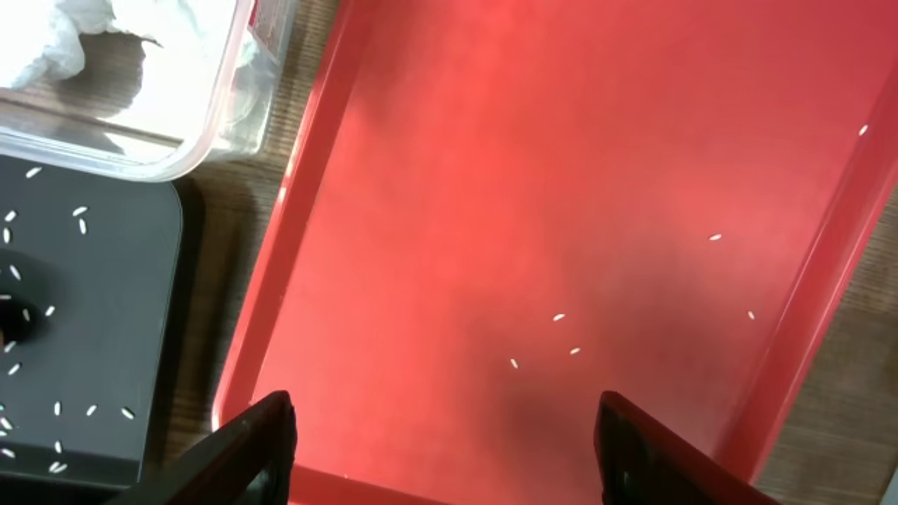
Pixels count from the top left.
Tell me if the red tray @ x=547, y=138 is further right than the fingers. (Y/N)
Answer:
Y
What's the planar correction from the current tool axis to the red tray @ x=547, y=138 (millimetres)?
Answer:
51 right, then 23 up
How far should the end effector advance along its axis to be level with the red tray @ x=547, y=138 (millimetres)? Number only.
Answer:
165
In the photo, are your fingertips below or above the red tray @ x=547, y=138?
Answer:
below
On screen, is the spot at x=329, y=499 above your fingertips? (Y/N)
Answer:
N
